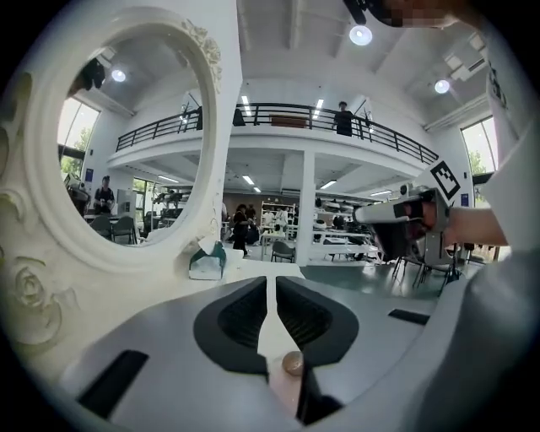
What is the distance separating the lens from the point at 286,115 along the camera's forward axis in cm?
253.8

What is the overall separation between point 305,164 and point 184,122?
3074 mm

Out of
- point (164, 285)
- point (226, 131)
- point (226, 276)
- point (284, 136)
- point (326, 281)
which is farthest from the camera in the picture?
point (284, 136)

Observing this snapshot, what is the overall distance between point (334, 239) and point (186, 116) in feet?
16.552

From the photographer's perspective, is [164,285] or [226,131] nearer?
[164,285]

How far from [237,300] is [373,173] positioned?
13.907ft

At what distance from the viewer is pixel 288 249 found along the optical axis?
8.085 ft

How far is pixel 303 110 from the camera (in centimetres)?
254.3

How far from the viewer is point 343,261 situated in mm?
2890

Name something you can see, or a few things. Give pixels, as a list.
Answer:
- small container (292, 364)

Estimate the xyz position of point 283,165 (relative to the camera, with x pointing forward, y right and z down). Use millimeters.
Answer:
(3516, 341, -1427)

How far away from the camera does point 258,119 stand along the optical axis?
2.566 metres

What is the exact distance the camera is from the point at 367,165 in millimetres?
2531

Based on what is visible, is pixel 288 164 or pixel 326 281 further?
pixel 288 164

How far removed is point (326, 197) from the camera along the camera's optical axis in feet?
9.222

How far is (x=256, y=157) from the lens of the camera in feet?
9.998

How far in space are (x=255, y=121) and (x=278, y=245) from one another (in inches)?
110.51

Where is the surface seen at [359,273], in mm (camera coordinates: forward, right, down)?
(2146, 1794, 1188)
